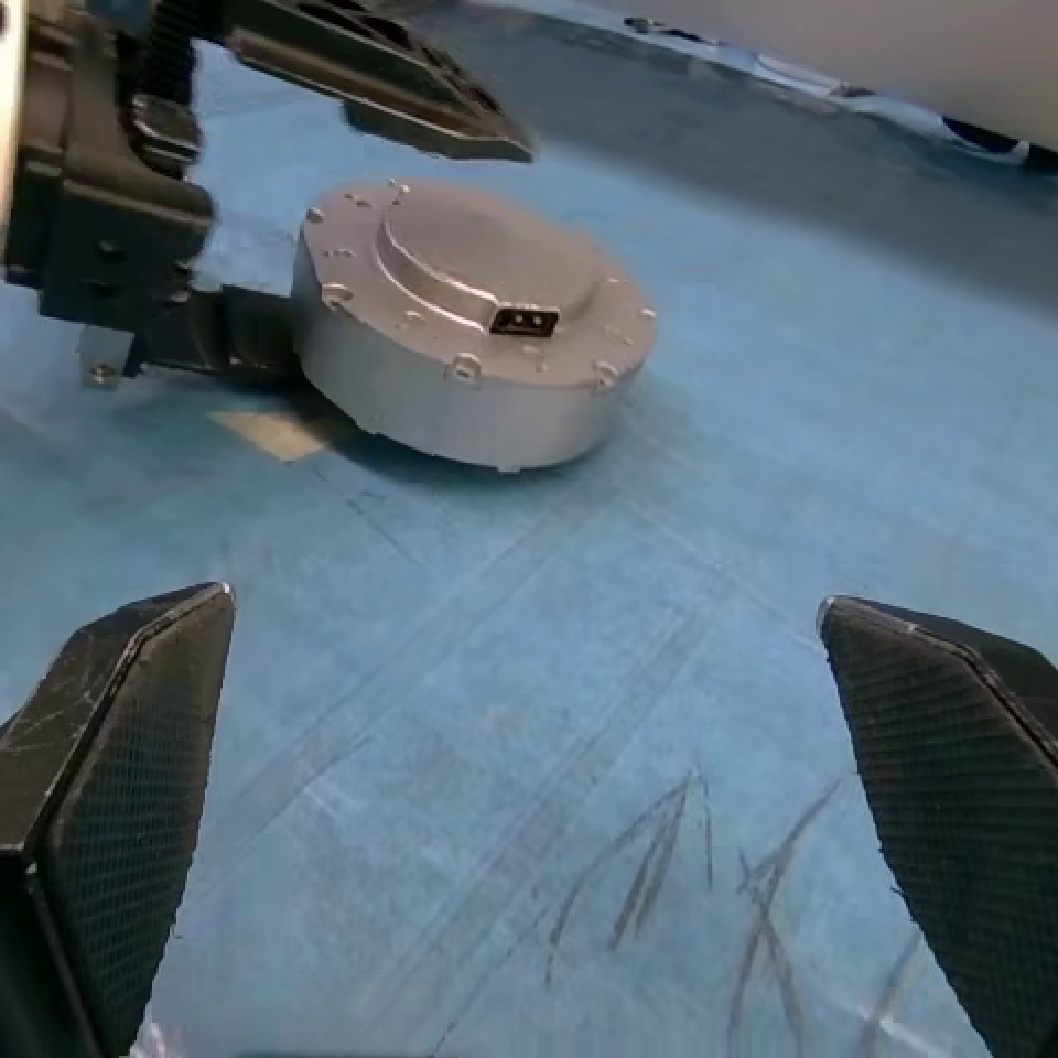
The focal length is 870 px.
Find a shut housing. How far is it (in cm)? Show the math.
Position in the image: (474, 322)
Opposite edges: (294, 261), (629, 389)
Size in pixels = sqrt((629 - 294)^2 + (389 - 261)^2) = 359 px
Actual size: about 8.9 cm
Depth = focal length * actual size / size in pixels = 870 * 8.9 / 359 = 21.6 cm
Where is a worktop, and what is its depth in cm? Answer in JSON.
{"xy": [655, 726], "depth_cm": 16.8}
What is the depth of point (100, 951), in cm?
6.6
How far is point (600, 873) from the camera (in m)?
0.14
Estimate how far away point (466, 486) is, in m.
0.22
